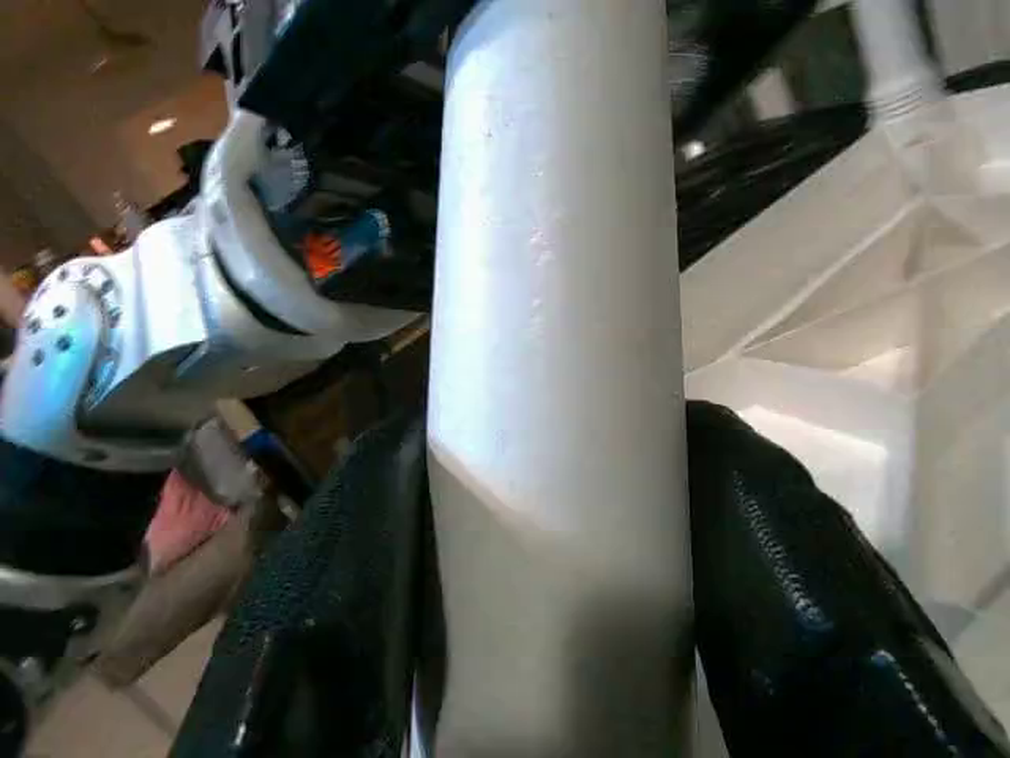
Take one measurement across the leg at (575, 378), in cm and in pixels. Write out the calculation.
Actual size ~ 3.7 cm
Edge pixels: (429, 383), (681, 376)
Apparent size = sqrt((681 - 429)**2 + (383 - 376)**2) = 252 px
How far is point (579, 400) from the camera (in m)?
0.083
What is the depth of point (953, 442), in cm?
26.7
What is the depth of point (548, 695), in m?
0.076
